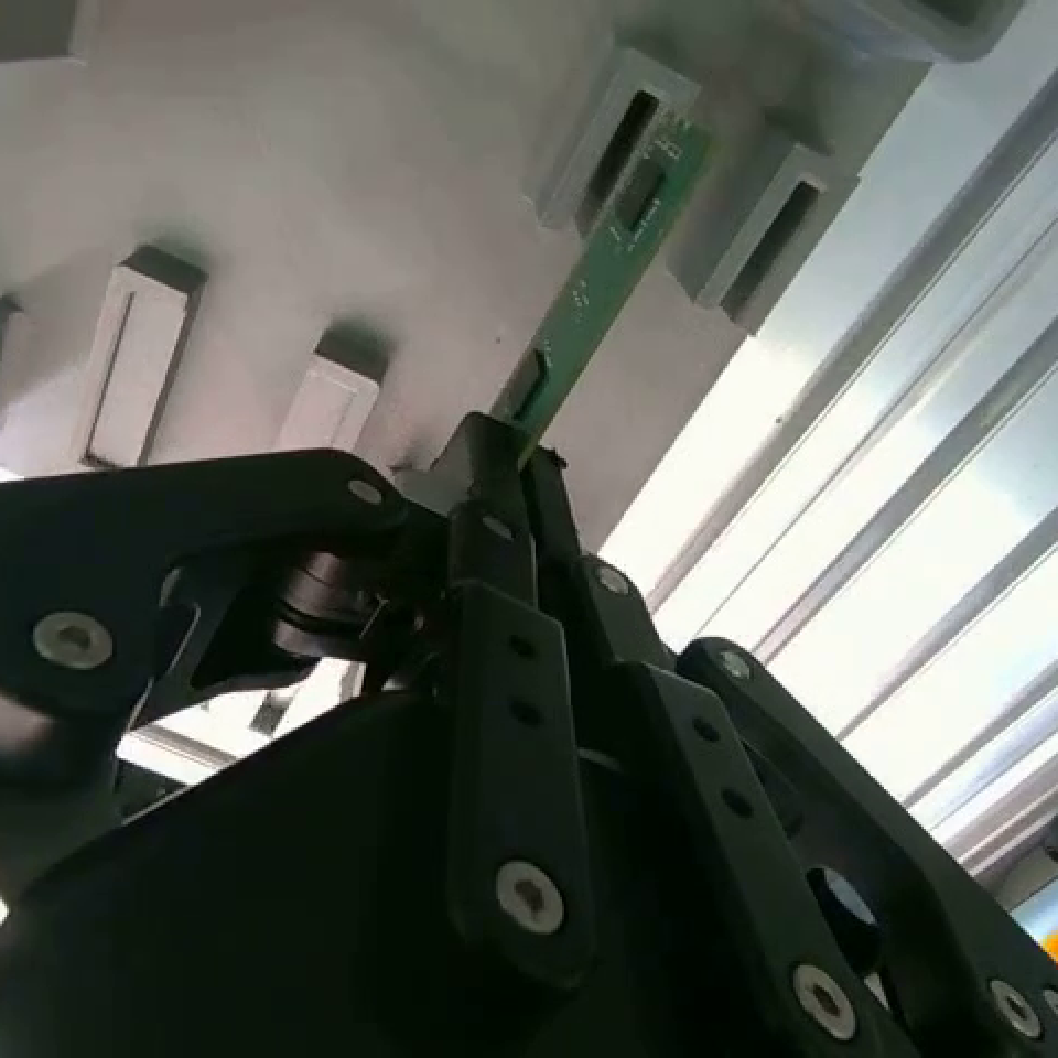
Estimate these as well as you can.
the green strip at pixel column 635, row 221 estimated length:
2.3in
